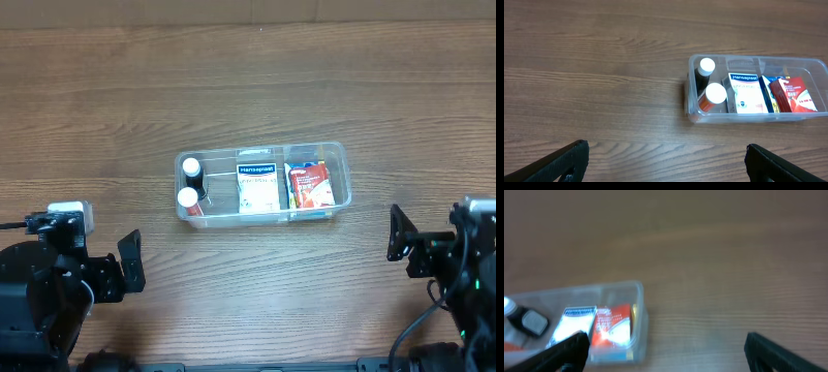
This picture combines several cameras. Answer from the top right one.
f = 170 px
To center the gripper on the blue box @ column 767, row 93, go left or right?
Right.
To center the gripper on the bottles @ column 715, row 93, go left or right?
Right.
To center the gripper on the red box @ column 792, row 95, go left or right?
Right.
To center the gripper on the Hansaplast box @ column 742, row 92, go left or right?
Right.
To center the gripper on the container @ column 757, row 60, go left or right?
Right.
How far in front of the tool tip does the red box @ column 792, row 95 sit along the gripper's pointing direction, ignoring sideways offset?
254 millimetres.
